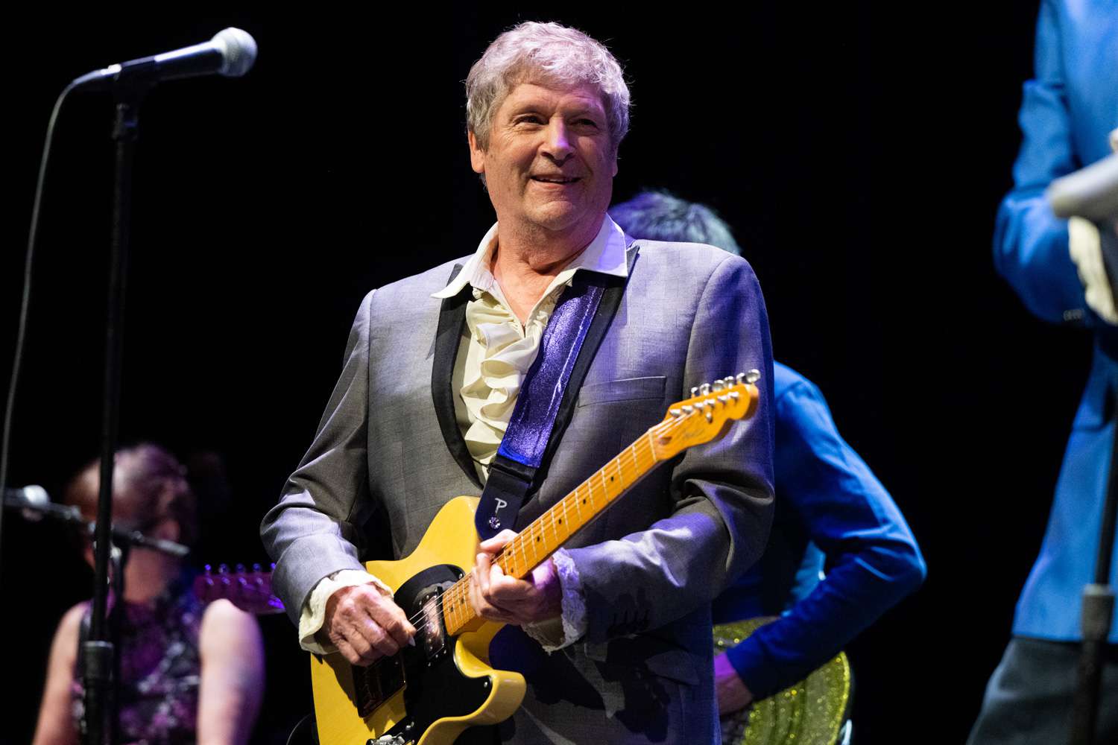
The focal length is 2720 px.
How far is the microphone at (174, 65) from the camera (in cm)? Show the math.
Edges: (71, 82), (252, 68)
Physical span across the line of sight ≈ 35.5 cm
Span in the image = sqrt((252 - 71)^2 + (82 - 68)^2) = 182 px
Distance from the camera = focal length * physical span / span in the image = 2720 * 35.5 / 182 = 530.5 cm
